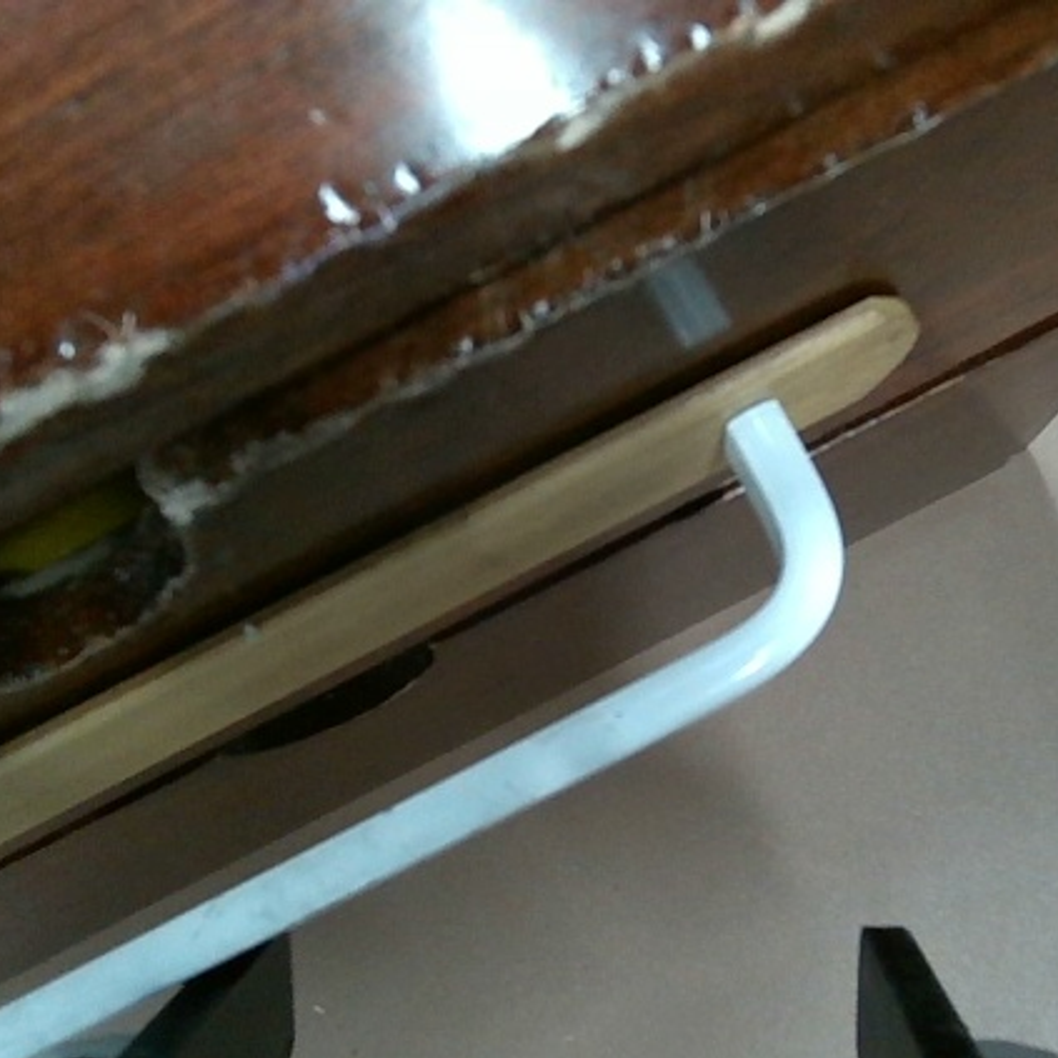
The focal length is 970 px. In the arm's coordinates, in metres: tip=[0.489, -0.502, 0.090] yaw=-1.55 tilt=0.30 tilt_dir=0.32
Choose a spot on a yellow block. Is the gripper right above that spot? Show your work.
Yellow block: at (76, 531)
Where the gripper would land: (630, 915)
Error right in the picture ≈ -0.028 m
Error up in the picture ≈ 0.053 m
Picture right, in the arm's axes = (cos(yaw), sin(yaw)) = (cos(-1.55), sin(-1.55)) = (0.021, -1.000)
Picture up, in the arm's axes = (-sin(yaw), cos(yaw)) = (1.000, 0.021)
Move = error right × picture right + error up × picture up = -0.028 × (0.021, -1.000) + 0.053 × (1.000, 0.021) = (0.052, 0.029) m
Goal = tip + move = (0.489, -0.502) + (0.052, 0.029) = (0.541, -0.473) m
Distance to move = √(0.052² + 0.029²) = 0.060 m
Lined up (within 0.02 m)? 0.060 ≥ 0.02, so no
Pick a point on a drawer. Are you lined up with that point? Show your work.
Drawer: at (448, 589)
Where the gripper would land: (630, 915)
Error right in the picture ≈ -0.008 m
Error up in the picture ≈ 0.056 m
Picture right, in the arm's axes = (cos(yaw), sin(yaw)) = (cos(-1.55), sin(-1.55)) = (0.021, -1.000)
Picture up, in the arm's axes = (-sin(yaw), cos(yaw)) = (1.000, 0.021)
Move = error right × picture right + error up × picture up = -0.008 × (0.021, -1.000) + 0.056 × (1.000, 0.021) = (0.056, 0.009) m
Goal = tip + move = (0.489, -0.502) + (0.056, 0.009) = (0.545, -0.493) m
Distance to move = √(0.056² + 0.009²) = 0.057 m
Lined up (within 0.02 m)? 0.057 ≥ 0.02, so no
